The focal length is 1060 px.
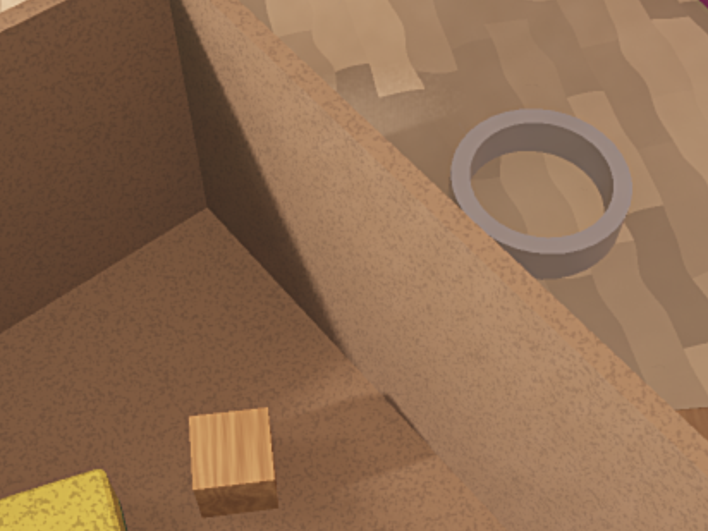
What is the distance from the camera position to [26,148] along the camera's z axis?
0.452 meters

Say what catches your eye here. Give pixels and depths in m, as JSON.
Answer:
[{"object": "block", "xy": [232, 463], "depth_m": 0.451}]

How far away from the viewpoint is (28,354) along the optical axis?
1.698 feet

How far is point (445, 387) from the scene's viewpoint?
0.435 metres

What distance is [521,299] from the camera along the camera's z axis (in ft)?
1.120

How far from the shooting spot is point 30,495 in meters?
0.441

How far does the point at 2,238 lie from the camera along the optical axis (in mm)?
479

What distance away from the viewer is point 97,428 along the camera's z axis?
19.55 inches
